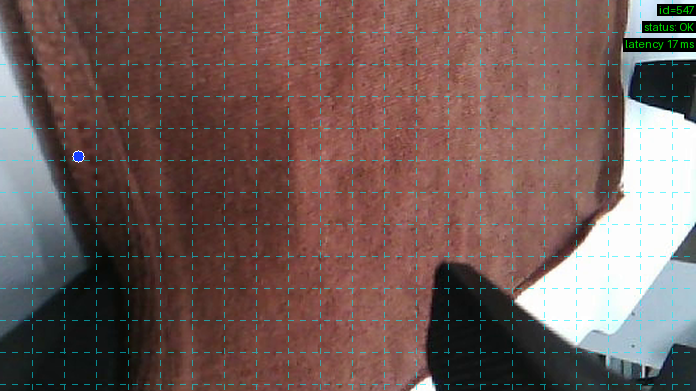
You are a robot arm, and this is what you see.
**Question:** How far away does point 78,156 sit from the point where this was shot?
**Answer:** about 0.10 m

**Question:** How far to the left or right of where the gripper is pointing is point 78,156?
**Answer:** left 0.03 m

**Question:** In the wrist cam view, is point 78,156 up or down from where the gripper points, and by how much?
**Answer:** up 0.03 m

